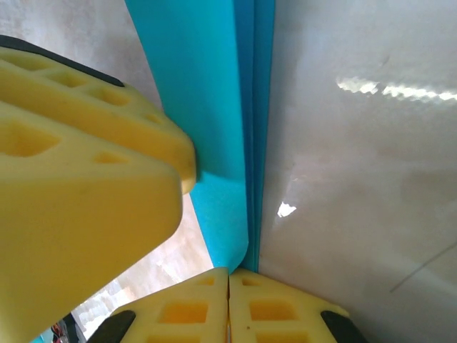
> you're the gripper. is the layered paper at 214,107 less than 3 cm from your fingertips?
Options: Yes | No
No
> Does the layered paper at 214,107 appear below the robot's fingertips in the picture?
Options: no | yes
no
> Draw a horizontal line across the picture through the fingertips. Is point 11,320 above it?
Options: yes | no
no
